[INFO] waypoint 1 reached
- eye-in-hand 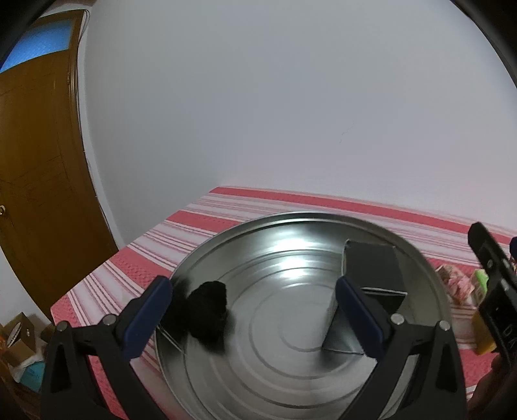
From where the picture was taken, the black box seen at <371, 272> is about 4.9 in away.
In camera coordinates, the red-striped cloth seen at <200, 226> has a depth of 15.0 in.
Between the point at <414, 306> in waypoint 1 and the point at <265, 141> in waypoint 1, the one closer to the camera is the point at <414, 306> in waypoint 1.
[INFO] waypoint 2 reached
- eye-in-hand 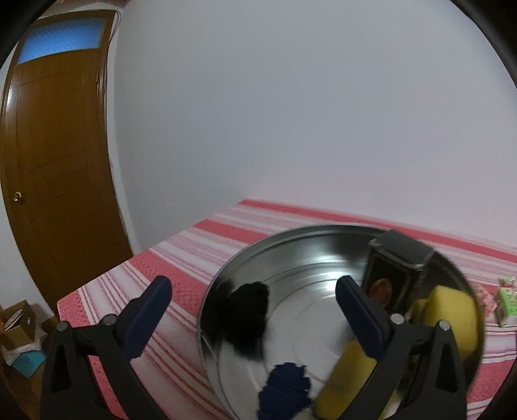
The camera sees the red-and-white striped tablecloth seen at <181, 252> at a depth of 13.2 in.
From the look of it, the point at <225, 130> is 22.3 in from the camera.
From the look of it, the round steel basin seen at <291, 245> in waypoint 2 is 9.3 in from the camera.
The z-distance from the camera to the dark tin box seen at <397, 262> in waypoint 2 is 5.2 in.
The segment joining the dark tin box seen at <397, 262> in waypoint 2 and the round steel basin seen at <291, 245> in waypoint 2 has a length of 5.1 in.
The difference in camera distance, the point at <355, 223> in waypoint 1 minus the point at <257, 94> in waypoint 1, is -7.2 in.
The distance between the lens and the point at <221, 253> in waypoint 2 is 13.0 in.
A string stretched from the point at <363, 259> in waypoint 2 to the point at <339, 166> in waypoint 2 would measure 11.2 in.
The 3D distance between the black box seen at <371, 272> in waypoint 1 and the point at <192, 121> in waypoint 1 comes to 23.1 in.
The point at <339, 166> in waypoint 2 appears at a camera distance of 17.3 in.
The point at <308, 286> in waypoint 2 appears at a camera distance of 9.0 in.
